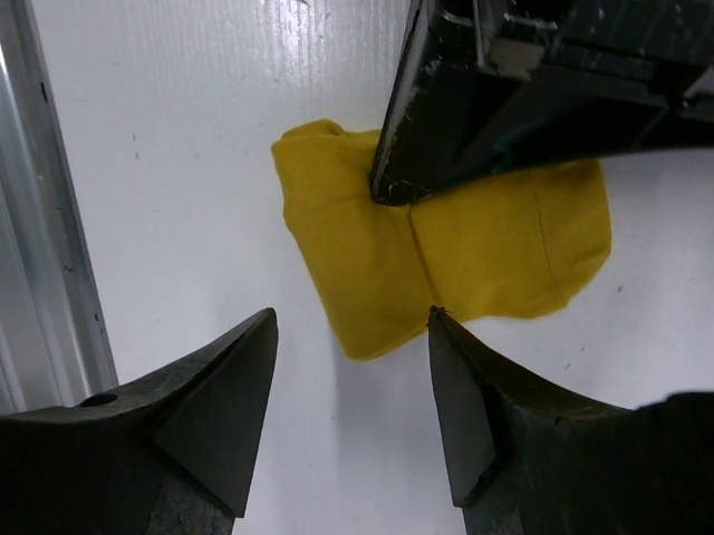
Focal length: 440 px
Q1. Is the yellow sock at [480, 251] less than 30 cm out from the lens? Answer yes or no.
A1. yes

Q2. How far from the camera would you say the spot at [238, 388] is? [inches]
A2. 4.2 in

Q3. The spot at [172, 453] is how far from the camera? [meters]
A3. 0.072 m

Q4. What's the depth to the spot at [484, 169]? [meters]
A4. 0.142 m

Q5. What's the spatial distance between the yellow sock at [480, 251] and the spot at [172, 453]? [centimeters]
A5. 13.5 cm

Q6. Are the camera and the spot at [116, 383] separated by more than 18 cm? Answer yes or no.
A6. yes

